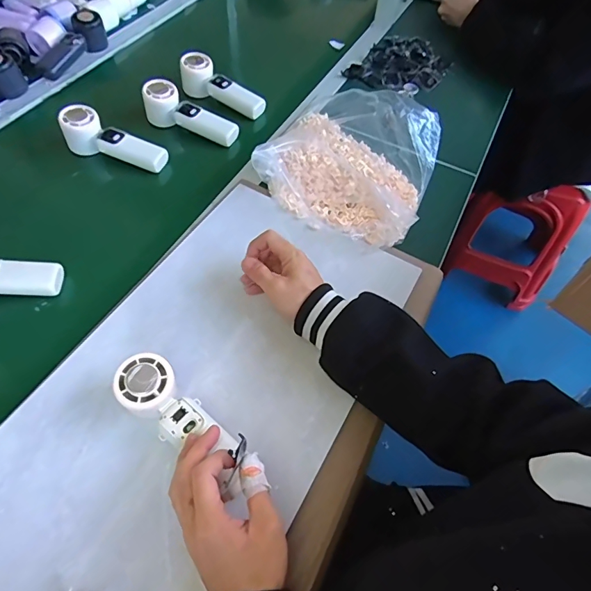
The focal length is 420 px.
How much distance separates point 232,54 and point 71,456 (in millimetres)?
1160

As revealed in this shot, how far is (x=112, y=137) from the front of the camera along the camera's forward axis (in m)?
0.652

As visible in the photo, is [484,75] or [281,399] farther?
[484,75]

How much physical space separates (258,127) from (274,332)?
1.413 ft

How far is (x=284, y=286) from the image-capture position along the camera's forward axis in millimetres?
457

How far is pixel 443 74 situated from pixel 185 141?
1.722 ft

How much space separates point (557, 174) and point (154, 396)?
108.7 centimetres

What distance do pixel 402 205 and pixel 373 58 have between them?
0.437 metres

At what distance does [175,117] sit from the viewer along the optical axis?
699 mm

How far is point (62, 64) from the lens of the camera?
770mm

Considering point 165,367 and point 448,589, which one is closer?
point 448,589

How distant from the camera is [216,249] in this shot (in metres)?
0.560

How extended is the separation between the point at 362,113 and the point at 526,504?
59.7 cm

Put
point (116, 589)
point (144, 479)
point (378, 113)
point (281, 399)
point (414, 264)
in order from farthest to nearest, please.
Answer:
1. point (378, 113)
2. point (414, 264)
3. point (281, 399)
4. point (144, 479)
5. point (116, 589)

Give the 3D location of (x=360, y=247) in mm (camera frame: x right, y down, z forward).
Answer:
(90, -67, 584)

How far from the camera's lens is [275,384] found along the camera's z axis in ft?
1.542

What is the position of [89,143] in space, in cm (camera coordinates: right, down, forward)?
(-31.9, -23.5, 64.9)

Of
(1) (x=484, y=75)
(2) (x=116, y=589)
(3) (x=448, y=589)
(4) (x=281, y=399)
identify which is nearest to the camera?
(3) (x=448, y=589)

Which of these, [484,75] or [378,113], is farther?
[484,75]

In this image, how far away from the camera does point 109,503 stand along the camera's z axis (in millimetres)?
397

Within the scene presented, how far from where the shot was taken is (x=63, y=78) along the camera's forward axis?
783 millimetres

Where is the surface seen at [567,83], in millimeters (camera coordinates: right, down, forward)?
(557, -434, 862)

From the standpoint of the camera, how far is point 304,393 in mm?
464
